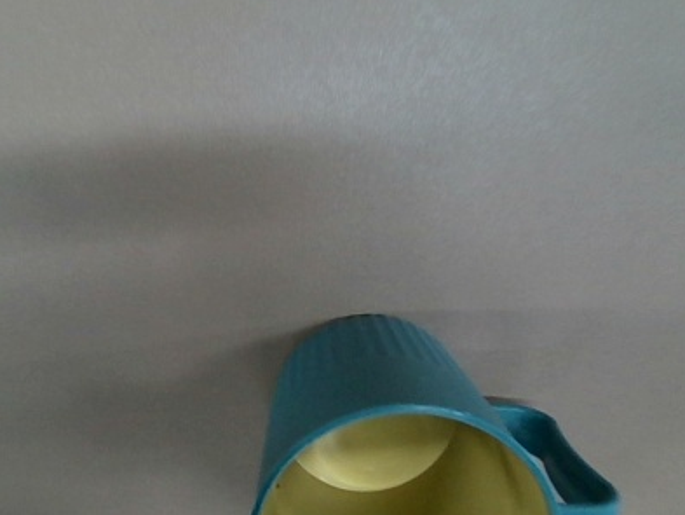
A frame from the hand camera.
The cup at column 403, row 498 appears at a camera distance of 25 centimetres.
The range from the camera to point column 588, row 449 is 26 centimetres.
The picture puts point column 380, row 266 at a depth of 24 centimetres.
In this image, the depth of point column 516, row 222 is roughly 24 centimetres.
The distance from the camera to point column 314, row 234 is 24 centimetres.
